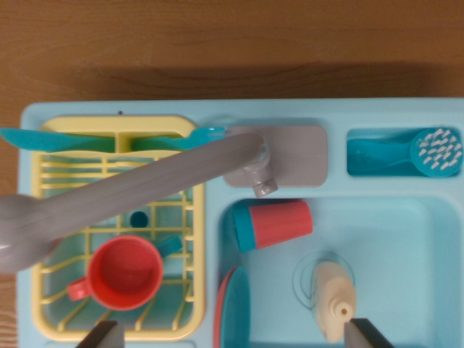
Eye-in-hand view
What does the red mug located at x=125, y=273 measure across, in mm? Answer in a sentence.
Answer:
To fit around the red mug located at x=125, y=273, the fingers should spread 57 mm.
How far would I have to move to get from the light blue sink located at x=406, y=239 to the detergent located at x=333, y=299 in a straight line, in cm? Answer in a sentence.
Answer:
The distance separating the light blue sink located at x=406, y=239 and the detergent located at x=333, y=299 is roughly 12.7 cm.
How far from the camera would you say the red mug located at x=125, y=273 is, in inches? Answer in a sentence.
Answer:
In camera coordinates, the red mug located at x=125, y=273 has a depth of 15.5 in.
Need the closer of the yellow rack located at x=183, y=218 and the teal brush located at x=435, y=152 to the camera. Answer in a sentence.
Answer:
Measured from the camera, the closer of the yellow rack located at x=183, y=218 and the teal brush located at x=435, y=152 is the teal brush.
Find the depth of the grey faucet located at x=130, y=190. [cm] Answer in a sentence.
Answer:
The range from the camera to the grey faucet located at x=130, y=190 is 19.1 cm.
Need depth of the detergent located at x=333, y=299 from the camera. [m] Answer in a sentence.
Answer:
The distance between the lens and the detergent located at x=333, y=299 is 0.341 m.
